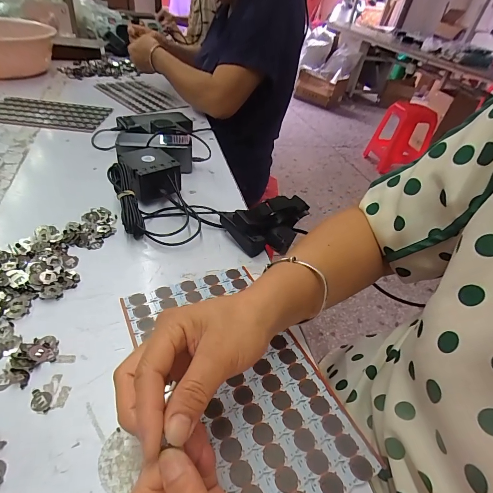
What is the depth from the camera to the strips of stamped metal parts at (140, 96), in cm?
87.3
